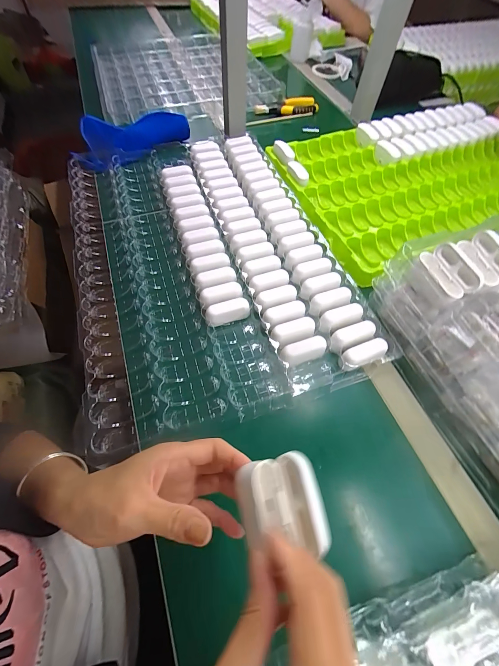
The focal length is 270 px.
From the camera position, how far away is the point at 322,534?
0.181 m

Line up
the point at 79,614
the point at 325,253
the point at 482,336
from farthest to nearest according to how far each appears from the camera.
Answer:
the point at 325,253 > the point at 482,336 > the point at 79,614

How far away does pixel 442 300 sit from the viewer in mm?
310

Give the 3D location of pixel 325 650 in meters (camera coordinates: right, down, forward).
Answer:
(0.035, 0.146, 0.125)

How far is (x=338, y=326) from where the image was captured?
372 millimetres

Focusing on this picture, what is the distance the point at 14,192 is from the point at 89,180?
23.92 inches

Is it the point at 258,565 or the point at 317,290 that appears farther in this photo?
the point at 317,290

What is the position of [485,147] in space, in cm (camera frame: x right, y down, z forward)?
(53.3, -42.0, 61.5)

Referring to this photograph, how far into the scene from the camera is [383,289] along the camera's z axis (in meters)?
0.377

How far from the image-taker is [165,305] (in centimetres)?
40.5

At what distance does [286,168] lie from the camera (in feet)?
1.786

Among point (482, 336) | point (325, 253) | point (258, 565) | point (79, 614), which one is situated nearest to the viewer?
point (258, 565)

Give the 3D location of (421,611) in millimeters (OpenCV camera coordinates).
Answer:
(146, 238, 232)

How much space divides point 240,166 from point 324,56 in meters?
0.675

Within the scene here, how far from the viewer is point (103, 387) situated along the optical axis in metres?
0.340

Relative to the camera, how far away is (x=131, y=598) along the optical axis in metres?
0.336

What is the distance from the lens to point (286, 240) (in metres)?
0.447

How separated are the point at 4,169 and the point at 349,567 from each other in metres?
1.382

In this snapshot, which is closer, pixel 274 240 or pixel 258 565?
pixel 258 565

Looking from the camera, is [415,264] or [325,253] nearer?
[415,264]

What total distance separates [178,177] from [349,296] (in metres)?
0.393

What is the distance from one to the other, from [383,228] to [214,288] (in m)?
0.318

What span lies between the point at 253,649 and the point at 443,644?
0.614ft
